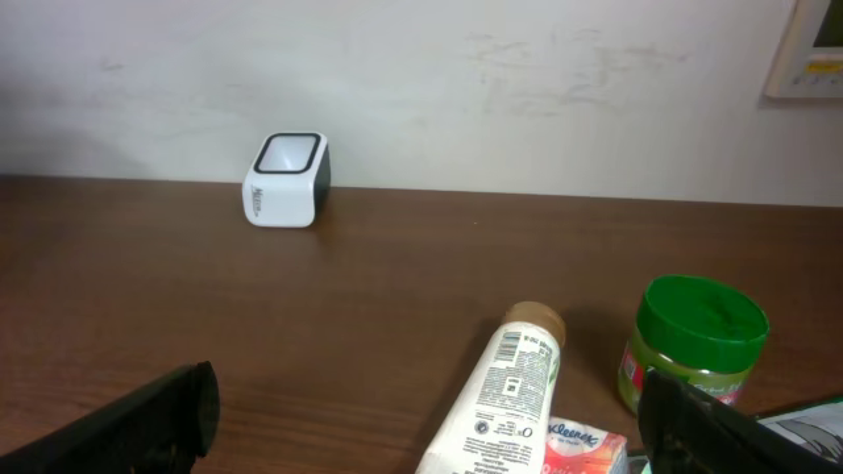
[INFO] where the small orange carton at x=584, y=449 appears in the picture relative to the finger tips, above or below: Below
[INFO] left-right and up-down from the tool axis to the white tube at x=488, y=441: Right: 4 centimetres / down: 13 centimetres
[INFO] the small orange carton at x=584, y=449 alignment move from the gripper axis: Right: 9 centimetres / down: 14 centimetres
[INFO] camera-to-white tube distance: 23 centimetres
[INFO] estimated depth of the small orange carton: 24 centimetres
